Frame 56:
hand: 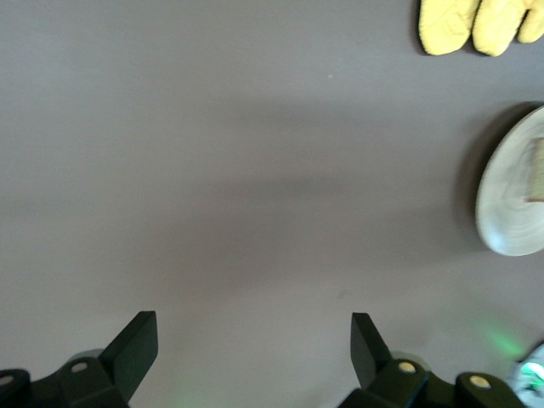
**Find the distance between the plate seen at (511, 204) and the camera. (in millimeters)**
Estimated at 642 millimetres.

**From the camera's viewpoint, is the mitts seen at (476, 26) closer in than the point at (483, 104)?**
yes

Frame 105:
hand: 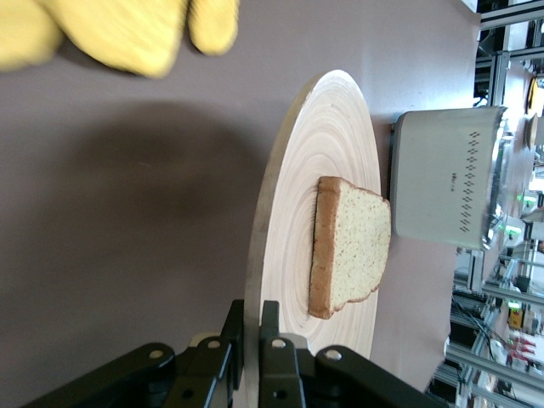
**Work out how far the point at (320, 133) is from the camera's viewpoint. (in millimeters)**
246 millimetres.

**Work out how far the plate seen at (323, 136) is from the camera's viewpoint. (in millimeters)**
The camera is 251 millimetres from the plate seen at (323, 136).

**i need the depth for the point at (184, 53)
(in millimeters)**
Looks like 277 millimetres.

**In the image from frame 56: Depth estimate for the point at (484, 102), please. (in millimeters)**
Roughly 559 millimetres from the viewpoint.

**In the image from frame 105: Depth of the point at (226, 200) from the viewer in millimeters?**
Somewhere near 334 millimetres.

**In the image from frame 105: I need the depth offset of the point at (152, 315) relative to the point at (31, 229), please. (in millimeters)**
The point at (152, 315) is 74 millimetres farther back.

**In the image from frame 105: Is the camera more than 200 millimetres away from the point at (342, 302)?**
yes

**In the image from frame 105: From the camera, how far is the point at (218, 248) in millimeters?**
The camera is 333 millimetres from the point at (218, 248).

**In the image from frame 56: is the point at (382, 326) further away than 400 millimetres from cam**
yes

